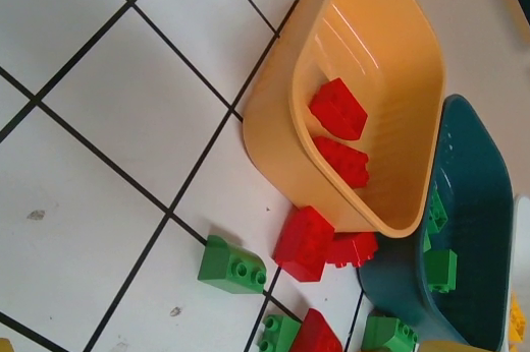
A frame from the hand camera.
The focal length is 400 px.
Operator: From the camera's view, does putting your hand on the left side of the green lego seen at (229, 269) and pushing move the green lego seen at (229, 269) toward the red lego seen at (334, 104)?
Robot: yes
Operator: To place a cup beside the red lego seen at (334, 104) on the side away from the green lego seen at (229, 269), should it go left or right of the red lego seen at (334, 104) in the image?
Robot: right
